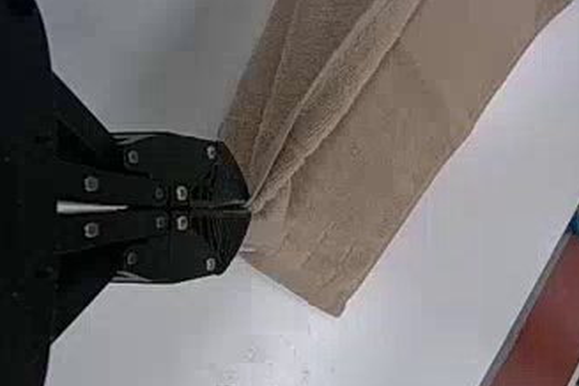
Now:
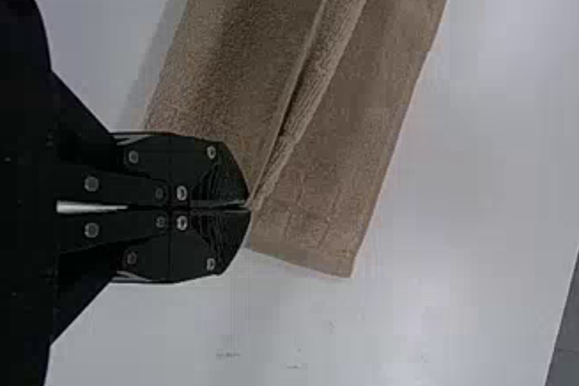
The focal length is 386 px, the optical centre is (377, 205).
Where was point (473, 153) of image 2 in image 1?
[459, 250]
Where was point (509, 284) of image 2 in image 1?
[450, 357]
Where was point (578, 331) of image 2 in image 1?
hidden
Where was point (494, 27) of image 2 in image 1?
[506, 154]
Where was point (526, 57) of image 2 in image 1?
[519, 183]
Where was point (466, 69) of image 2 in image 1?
[476, 183]
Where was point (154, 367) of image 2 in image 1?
out of view
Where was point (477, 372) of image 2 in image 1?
out of view
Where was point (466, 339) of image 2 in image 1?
out of view
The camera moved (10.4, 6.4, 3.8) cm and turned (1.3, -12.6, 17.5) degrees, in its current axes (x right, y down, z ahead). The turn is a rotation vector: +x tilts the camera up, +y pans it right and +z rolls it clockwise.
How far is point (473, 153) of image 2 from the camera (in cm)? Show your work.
Match in image 1: (459, 250)
Lens distortion: small
Corrected for the turn = (459, 250) rotated by (-1.3, 12.6, -17.5) degrees = (565, 220)
Parallax in x = 565 - 473 = 92 px
Pixels from centre = 565 - 377 = 188 px
Depth = (focal length * move right - pixels from centre * move ahead) / parallax = (386 * 10.4 - 188 * 3.8) / 92 = (4014.4 - 714.4) / 92 = 3300 / 92 = 35.9 cm
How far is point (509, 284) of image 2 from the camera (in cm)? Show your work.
Match in image 1: (450, 357)
Lens distortion: small
Corrected for the turn = (450, 357) rotated by (-1.3, 12.6, -17.5) degrees = (593, 335)
Parallax in x = 593 - 509 = 84 px
Pixels from centre = 593 - 377 = 216 px
Depth = (focal length * move right - pixels from centre * move ahead) / parallax = (386 * 10.4 - 216 * 3.8) / 84 = (4014.4 - 820.8) / 84 = 3193.6 / 84 = 38.0 cm
